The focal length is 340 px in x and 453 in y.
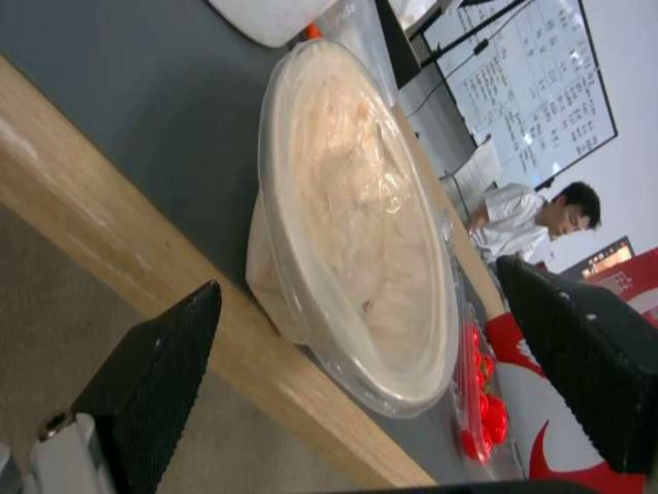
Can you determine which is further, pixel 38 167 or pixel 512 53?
pixel 512 53

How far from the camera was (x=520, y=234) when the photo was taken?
6.754 ft

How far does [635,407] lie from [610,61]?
10.487 ft

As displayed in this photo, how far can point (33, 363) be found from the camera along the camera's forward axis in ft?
2.26

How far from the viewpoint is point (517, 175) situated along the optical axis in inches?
110.82

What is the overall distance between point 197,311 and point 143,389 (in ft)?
0.09

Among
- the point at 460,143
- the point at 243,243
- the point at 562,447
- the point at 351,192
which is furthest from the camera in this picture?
the point at 460,143

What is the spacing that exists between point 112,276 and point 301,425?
11.0 centimetres

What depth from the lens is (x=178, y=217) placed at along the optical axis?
15.7 cm

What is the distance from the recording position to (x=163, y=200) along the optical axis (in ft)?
0.50

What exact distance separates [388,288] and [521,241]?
2.21m

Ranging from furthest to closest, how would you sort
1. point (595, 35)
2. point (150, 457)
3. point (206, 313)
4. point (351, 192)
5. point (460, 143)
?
point (460, 143) → point (595, 35) → point (351, 192) → point (206, 313) → point (150, 457)

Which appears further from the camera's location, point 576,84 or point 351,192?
point 576,84

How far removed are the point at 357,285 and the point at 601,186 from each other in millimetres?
3545

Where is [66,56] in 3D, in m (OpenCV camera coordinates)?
(-0.111, -0.061, 0.139)

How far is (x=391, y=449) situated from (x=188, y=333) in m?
0.18

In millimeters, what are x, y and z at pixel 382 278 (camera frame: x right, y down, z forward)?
(31, 13, 195)

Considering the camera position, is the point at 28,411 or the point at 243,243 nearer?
the point at 243,243

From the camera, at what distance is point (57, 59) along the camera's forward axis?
0.14 metres

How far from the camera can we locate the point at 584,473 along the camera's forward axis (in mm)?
441

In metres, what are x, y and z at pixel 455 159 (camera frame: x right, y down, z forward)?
(1.131, -0.603, 2.965)

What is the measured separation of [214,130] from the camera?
0.20 metres

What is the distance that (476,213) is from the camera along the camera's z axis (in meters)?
2.02
